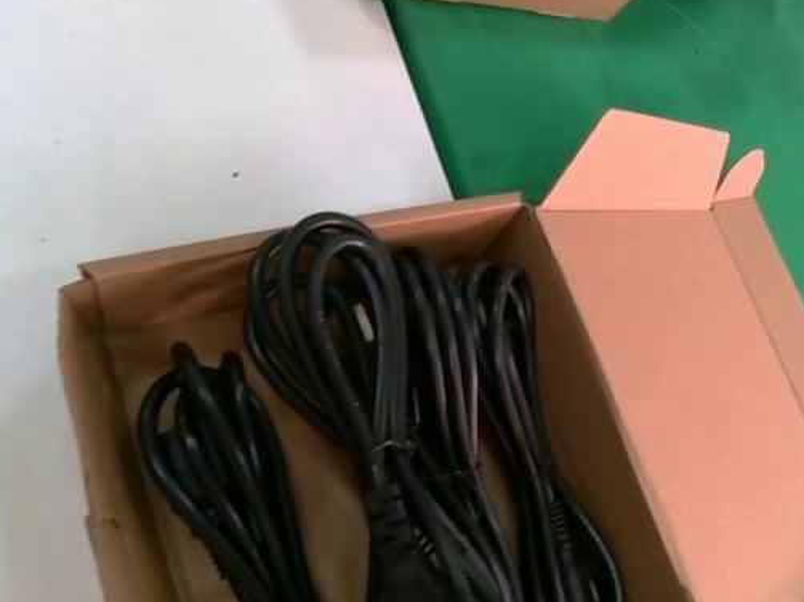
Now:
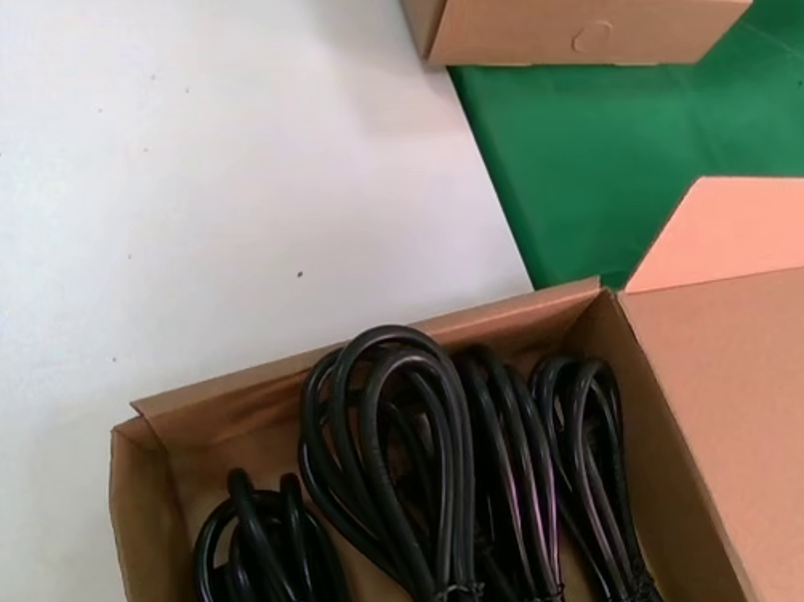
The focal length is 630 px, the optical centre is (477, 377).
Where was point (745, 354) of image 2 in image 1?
[641, 276]
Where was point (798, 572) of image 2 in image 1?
[677, 457]
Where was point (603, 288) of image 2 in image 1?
[522, 204]
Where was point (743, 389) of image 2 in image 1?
[638, 305]
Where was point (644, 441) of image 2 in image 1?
[553, 343]
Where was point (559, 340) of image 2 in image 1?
[480, 254]
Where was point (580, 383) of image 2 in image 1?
[500, 286]
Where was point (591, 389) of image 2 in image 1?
[509, 293]
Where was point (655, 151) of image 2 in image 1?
[569, 96]
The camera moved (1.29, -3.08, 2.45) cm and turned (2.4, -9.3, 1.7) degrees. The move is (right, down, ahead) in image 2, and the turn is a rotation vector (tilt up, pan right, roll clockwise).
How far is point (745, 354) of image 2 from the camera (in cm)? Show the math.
In image 1: (641, 276)
Lens distortion: small
Corrected for the turn = (641, 276) rotated by (-2.4, 9.3, -1.7) degrees = (752, 291)
Disparity in y = 291 - 354 = -63 px
Pixels from centre = 291 - 377 = -86 px
Depth = (focal length * move down - pixels from centre * move ahead) / disparity = (630 * (-3.08) - (-86) * 2.45) / (-63) = (-1940.4 - (-210.7)) / (-63) = -1729.7 / (-63) = 27.5 cm
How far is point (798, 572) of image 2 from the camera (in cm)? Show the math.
In image 1: (677, 457)
Lens distortion: small
Corrected for the turn = (677, 457) rotated by (-2.4, 9.3, -1.7) degrees = (801, 483)
Disparity in y = 483 - 572 = -89 px
Pixels from centre = 483 - 377 = 106 px
Depth = (focal length * move down - pixels from centre * move ahead) / disparity = (630 * (-3.08) - 106 * 2.45) / (-89) = (-1940.4 - 259.7) / (-89) = -2200.1 / (-89) = 24.7 cm
